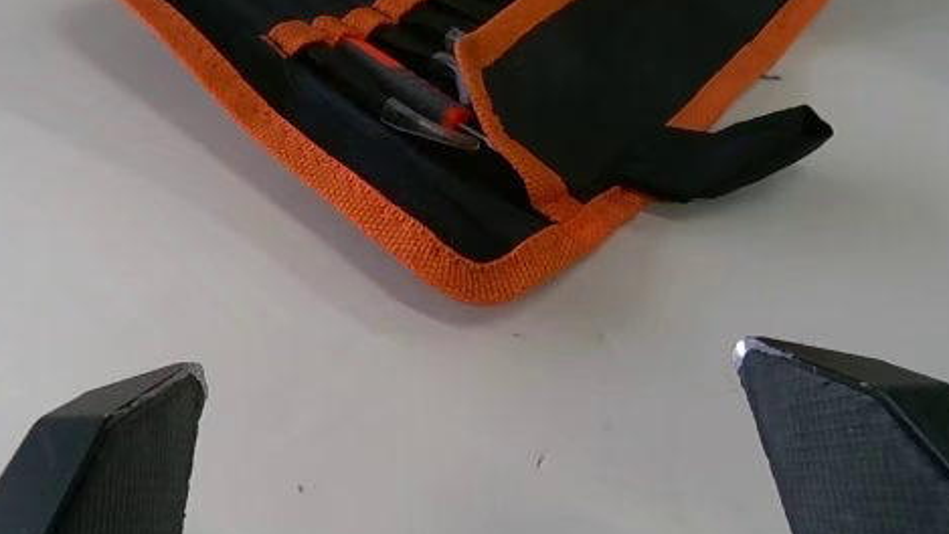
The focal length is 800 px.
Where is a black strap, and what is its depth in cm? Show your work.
Position in the image: (735, 148)
Opposite edges: (611, 173), (825, 142)
Apparent span = sqrt((825 - 611)^2 + (173 - 142)^2) = 216 px
Physical span ≈ 5.4 cm
Distance = focal length * physical span / apparent span = 800 * 5.4 / 216 = 20.0 cm
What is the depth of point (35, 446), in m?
0.071
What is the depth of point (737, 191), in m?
0.198
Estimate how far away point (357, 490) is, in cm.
14.4
